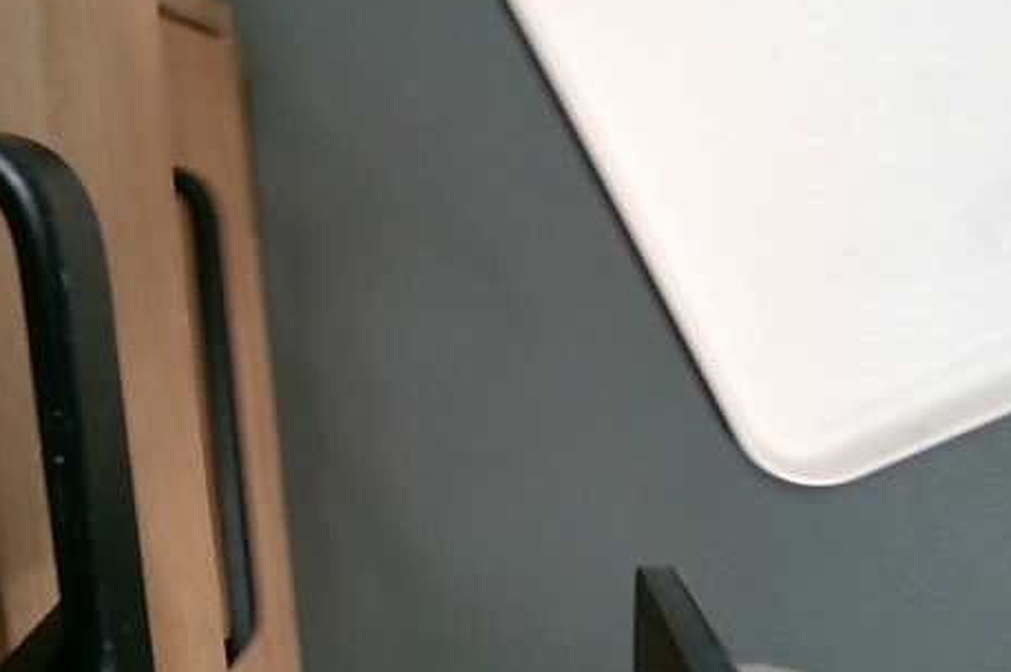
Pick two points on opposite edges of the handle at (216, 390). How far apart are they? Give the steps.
True span ≈ 15.7 cm
Opposite edges: (193, 176), (245, 643)
Span in the image = √((245 - 193)² + (643 - 176)²) = 470 px
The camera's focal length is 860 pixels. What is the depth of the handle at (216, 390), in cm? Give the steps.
Depth = focal length × true span / span in the image = 860 × 15.7 / 470 = 28.7 cm
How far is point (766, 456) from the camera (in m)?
0.37
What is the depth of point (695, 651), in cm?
11.0
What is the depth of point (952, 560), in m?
0.37
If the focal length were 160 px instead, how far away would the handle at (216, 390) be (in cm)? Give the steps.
Depth = focal length × true span / span in the image = 160 × 15.7 / 470 = 5.3 cm
